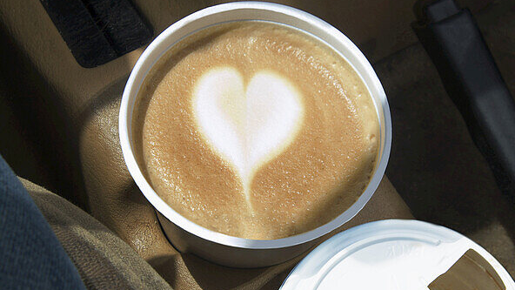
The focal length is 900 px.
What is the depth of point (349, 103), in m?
0.312
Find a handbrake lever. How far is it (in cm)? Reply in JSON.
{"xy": [504, 141], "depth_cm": 38.1}
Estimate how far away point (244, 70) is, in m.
0.313
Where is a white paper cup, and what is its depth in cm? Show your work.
Location: (217, 239)
Edge pixels: (219, 262), (277, 6)
Apparent size = √((277 − 219)² + (262 − 6)²) = 262 px
Actual size ≈ 8.8 cm
Depth = focal length × actual size ÷ apparent size = 900 × 8.8 ÷ 262 = 30.2 cm
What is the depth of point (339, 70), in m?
0.313
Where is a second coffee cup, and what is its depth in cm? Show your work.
Location: (254, 132)
Edge pixels: (120, 118), (390, 144)
Apparent size = √((390 − 120)² + (144 − 118)²) = 271 px
Actual size ≈ 9.2 cm
Depth = focal length × actual size ÷ apparent size = 900 × 9.2 ÷ 271 = 30.6 cm
